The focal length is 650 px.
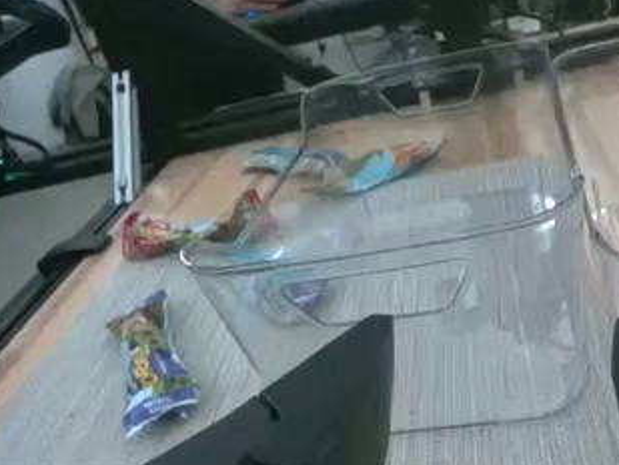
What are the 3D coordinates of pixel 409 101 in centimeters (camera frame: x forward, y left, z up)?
(72.9, -11.4, 14.8)

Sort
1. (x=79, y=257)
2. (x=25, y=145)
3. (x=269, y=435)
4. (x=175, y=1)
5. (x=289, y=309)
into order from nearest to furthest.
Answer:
(x=269, y=435) < (x=289, y=309) < (x=79, y=257) < (x=175, y=1) < (x=25, y=145)

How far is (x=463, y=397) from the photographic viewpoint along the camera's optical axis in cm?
29.7

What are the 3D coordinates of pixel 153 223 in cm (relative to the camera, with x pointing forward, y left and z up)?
(61.8, 13.4, 0.8)

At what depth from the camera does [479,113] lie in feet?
2.162

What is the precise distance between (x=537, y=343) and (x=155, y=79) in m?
0.609

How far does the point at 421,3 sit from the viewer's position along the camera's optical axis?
675 mm

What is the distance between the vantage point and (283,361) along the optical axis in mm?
268

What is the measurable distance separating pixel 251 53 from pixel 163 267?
0.988 ft

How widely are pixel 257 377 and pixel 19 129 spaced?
0.689m

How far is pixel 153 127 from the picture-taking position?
2.593 feet

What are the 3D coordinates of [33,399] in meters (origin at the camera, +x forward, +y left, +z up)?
(0.440, 0.165, -0.103)

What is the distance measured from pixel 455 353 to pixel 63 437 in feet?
0.768

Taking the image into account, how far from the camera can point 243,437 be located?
6.7cm

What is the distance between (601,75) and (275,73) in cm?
37.7

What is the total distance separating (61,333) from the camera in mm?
506

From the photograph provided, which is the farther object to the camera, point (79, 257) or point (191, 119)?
point (191, 119)

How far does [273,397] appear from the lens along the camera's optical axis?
3.03 inches

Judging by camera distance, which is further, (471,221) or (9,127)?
(9,127)

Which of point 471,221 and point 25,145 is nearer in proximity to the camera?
point 471,221

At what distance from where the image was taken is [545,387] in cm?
28.7

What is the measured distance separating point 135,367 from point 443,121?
407mm

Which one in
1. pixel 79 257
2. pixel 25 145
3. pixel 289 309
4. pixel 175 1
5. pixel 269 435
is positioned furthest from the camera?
pixel 25 145
